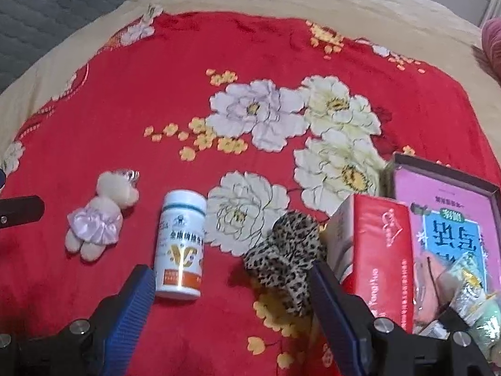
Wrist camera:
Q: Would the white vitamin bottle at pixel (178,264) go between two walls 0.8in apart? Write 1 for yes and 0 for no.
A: 0
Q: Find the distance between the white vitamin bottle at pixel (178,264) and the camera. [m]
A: Roughly 0.261m.
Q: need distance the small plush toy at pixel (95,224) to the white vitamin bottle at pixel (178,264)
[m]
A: 0.104m
